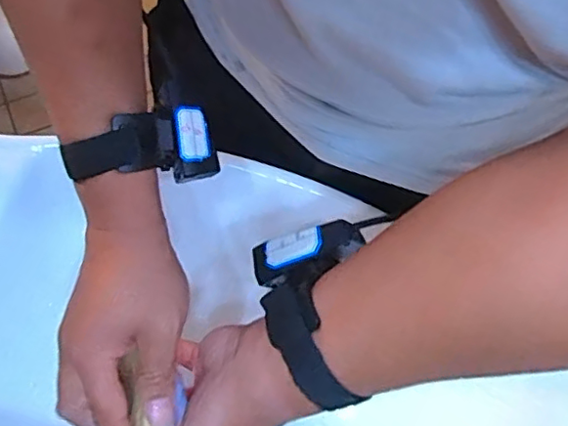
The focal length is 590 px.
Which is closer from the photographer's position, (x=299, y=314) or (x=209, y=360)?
(x=299, y=314)

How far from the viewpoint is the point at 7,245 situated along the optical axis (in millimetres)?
547

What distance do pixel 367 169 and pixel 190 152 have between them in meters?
0.205

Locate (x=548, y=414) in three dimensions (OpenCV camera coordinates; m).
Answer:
(0.217, 0.168, 0.558)

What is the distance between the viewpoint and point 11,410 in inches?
21.88

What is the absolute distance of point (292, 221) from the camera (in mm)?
597

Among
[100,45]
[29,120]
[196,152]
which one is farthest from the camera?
[29,120]

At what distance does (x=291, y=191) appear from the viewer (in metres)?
0.584

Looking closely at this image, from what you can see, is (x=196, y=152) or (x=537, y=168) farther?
(x=196, y=152)

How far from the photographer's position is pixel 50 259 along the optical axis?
0.598m

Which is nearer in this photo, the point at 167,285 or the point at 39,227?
the point at 167,285

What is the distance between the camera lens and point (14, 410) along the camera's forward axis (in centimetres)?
55.9

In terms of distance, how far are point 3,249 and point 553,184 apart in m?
0.468

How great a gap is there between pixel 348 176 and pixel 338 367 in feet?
0.879

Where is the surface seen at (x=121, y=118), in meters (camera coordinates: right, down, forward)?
(-0.098, -0.057, 0.347)

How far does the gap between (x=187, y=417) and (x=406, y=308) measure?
0.165m

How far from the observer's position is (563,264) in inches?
10.47

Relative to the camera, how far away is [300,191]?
0.582 meters

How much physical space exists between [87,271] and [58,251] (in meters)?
0.255

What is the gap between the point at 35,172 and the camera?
559 mm

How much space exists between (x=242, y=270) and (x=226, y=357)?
0.250 meters

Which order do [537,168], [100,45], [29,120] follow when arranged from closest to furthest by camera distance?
[537,168] → [100,45] → [29,120]

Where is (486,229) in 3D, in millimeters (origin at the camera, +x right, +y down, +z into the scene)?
(92, 7, 299)
